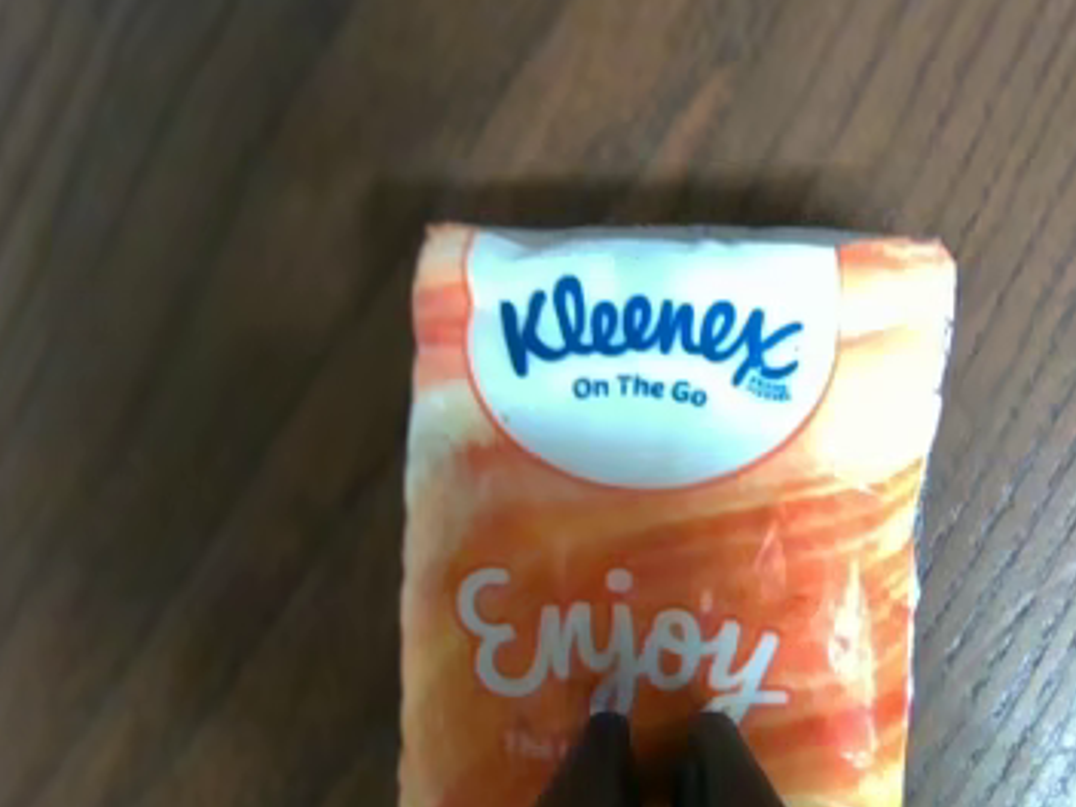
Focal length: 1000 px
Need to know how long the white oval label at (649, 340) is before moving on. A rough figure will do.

About 34 millimeters

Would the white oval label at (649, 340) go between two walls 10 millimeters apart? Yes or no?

No

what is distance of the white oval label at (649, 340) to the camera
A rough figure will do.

About 91 millimeters

